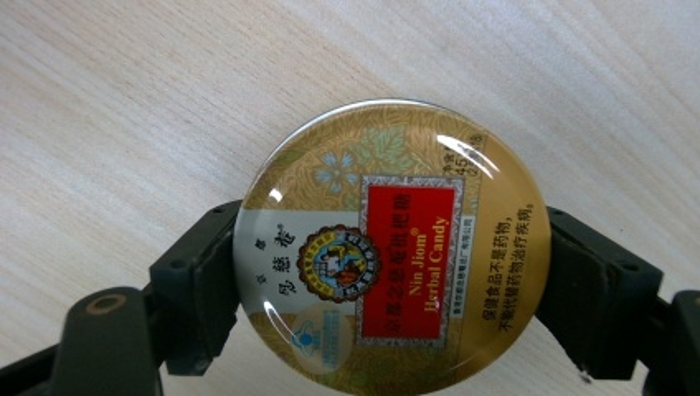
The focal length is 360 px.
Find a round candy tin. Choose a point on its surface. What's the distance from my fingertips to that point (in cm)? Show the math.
Where the fingertips would meet: pixel (377, 218), depth ≈ 11.2 cm
Round candy tin: pixel (388, 248), depth ≈ 6.7 cm
Ahead = object depth - fingertip depth = 6.7 - 11.2 = -4.5 cm
Right of the fingertips ≈ -0.2 cm
Down from the fingertips ≈ 0.3 cm
Total distance = sqrt(ahead^2 + right^2 + down^2) = sqrt((-4.5)^2 + (-0.2)^2 + 0.3^2) = 4.5 cm
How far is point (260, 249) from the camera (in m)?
0.07
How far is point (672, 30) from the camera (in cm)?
8.8
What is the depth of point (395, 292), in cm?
6.9
